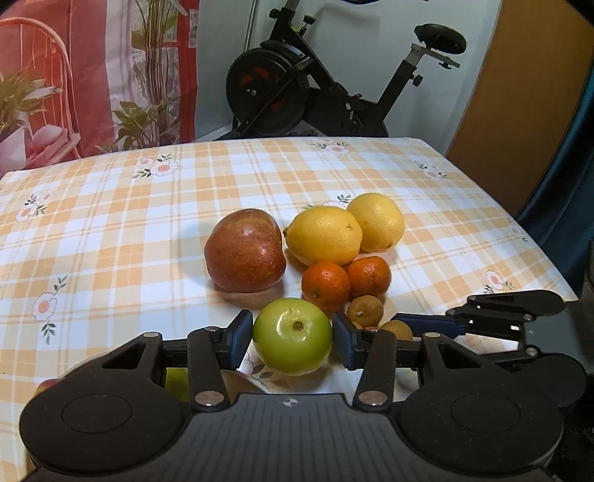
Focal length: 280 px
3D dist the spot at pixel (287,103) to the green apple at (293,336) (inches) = 50.0
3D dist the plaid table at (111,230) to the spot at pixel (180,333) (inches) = 5.7
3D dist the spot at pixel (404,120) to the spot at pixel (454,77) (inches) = 14.1
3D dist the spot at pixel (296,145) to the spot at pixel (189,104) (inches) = 25.9
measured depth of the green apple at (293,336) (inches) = 5.6
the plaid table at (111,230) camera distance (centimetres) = 24.5
